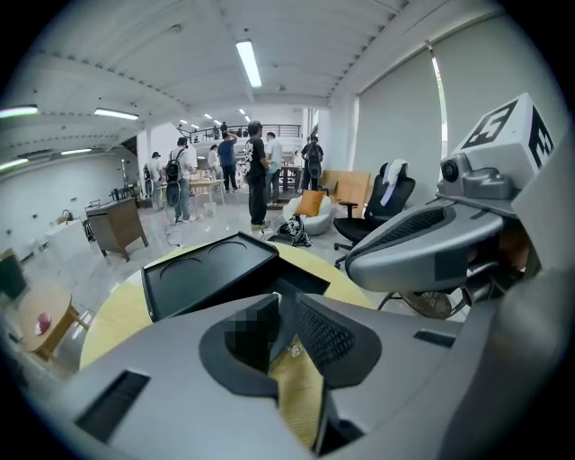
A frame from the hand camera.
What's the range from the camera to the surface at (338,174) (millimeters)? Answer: approximately 2866 mm
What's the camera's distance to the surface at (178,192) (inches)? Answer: approximately 84.6 in
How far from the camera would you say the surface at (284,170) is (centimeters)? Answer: approximately 452.8 cm
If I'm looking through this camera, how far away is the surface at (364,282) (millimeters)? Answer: approximately 87 mm
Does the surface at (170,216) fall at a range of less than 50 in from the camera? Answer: no
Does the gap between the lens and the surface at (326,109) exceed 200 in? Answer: no
